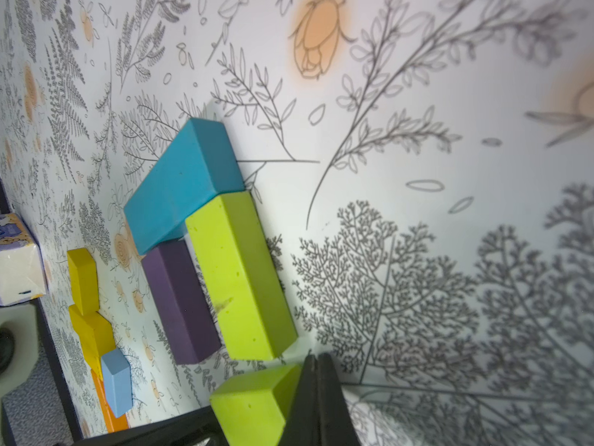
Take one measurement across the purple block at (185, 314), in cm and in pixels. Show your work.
True size ≈ 6.1 cm
Edges: (161, 243), (201, 361)
Size in pixels = √((201 - 161)² + (361 - 243)²) = 125 px
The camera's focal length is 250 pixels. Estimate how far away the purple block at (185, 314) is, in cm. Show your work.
Depth = focal length × true size / size in pixels = 250 × 6.1 / 125 = 12.2 cm
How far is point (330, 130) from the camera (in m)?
0.078
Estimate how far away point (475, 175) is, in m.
0.059
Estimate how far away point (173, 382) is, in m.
0.192
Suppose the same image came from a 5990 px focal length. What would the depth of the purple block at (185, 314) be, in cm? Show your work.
Depth = focal length × true size / size in pixels = 5990 × 6.1 / 125 = 292.3 cm
